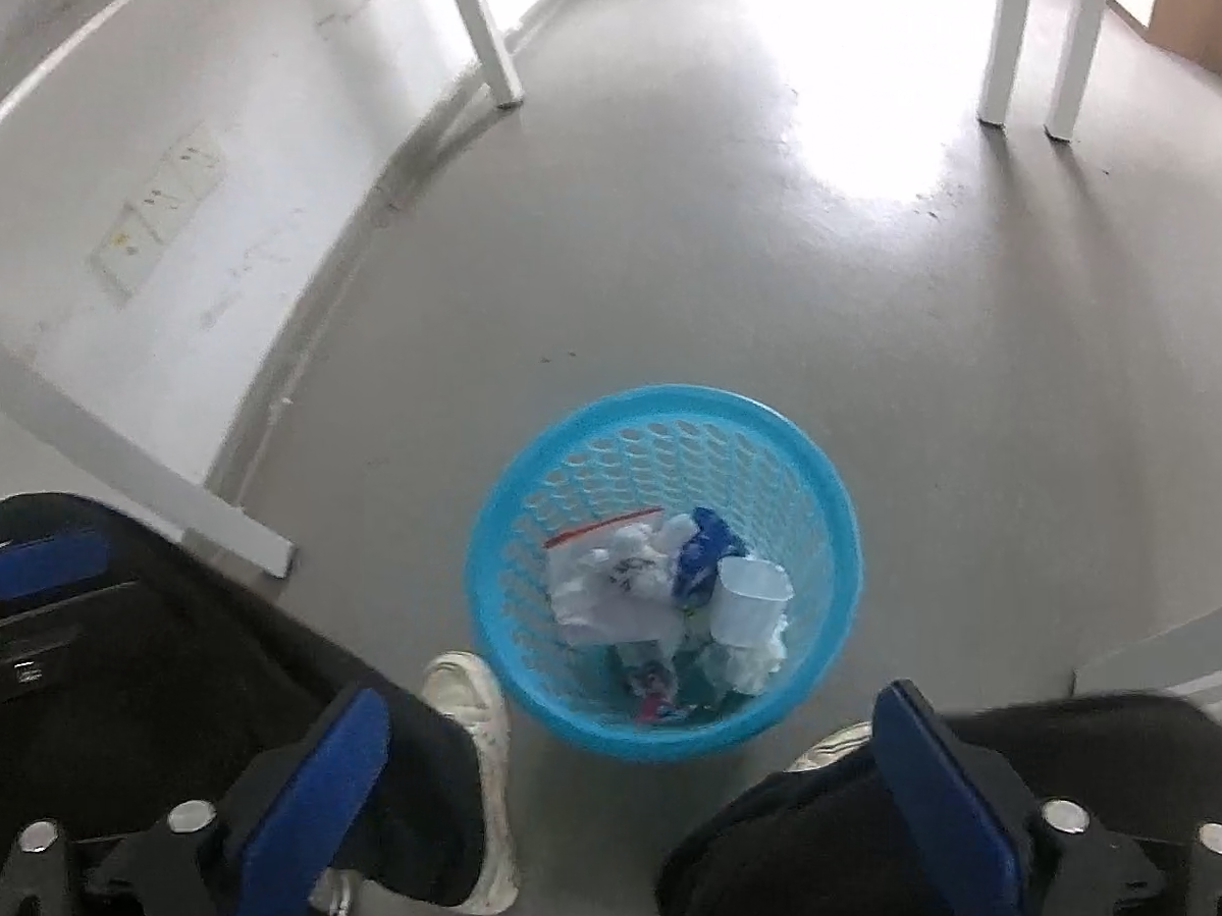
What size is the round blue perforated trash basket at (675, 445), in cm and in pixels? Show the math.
Actual size ≈ 27.1 cm
Edges: (502, 680), (831, 465)
Apparent size = √((831 - 502)² + (680 - 465)²) = 393 px
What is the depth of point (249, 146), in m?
0.691
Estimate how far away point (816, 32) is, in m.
1.151
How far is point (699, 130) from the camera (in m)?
1.011
